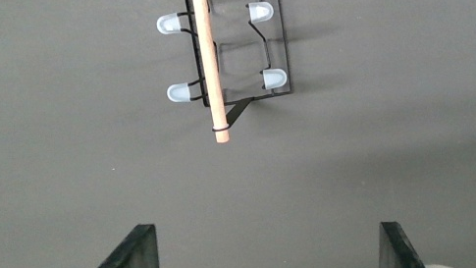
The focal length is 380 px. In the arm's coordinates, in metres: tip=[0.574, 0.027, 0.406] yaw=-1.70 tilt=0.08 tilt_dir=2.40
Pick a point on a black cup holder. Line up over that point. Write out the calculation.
Black cup holder: pixel (227, 26)
Going straight down, the gripper lands at: (298, 104)
Error right in the image ≈ -0.102 m
Error up in the image ≈ 0.117 m
Image right, in the arm's axes = (cos(yaw), sin(yaw)) = (cos(-1.70), sin(-1.70)) = (-0.129, -0.992)
Image up, in the arm's axes = (-sin(yaw), cos(yaw)) = (0.992, -0.129)
Move = error right × image right + error up × image up = -0.102 × (-0.129, -0.992) + 0.117 × (0.992, -0.129) = (0.129, 0.086) m
Target = tip + move = (0.574, 0.027) + (0.129, 0.086) = (0.703, 0.113) m
Length of the move = √(0.129² + 0.086²) = 0.155 m
Lined up before the move (within 0.02 m)? 0.155 ≥ 0.02, so no
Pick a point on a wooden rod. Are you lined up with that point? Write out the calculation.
Wooden rod: pixel (203, 16)
Going straight down, the gripper lands at: (298, 104)
Error right in the image ≈ -0.081 m
Error up in the image ≈ 0.117 m
Image right, in the arm's axes = (cos(yaw), sin(yaw)) = (cos(-1.70), sin(-1.70)) = (-0.129, -0.992)
Image up, in the arm's axes = (-sin(yaw), cos(yaw)) = (0.992, -0.129)
Move = error right × image right + error up × image up = -0.081 × (-0.129, -0.992) + 0.117 × (0.992, -0.129) = (0.127, 0.065) m
Target = tip + move = (0.574, 0.027) + (0.127, 0.065) = (0.701, 0.092) m
Length of the move = √(0.127² + 0.065²) = 0.143 m
Lined up (within 0.02 m)? 0.143 ≥ 0.02, so no
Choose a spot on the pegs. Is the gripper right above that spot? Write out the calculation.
Pegs: pixel (262, 12)
Going straight down, the gripper lands at: (298, 104)
Error right in the image ≈ -0.030 m
Error up in the image ≈ 0.123 m
Image right, in the arm's axes = (cos(yaw), sin(yaw)) = (cos(-1.70), sin(-1.70)) = (-0.129, -0.992)
Image up, in the arm's axes = (-sin(yaw), cos(yaw)) = (0.992, -0.129)
Move = error right × image right + error up × image up = -0.030 × (-0.129, -0.992) + 0.123 × (0.992, -0.129) = (0.126, 0.014) m
Target = tip + move = (0.574, 0.027) + (0.126, 0.014) = (0.700, 0.041) m
Length of the move = √(0.126² + 0.014²) = 0.127 m
Lined up (within 0.02 m)? 0.127 ≥ 0.02, so no
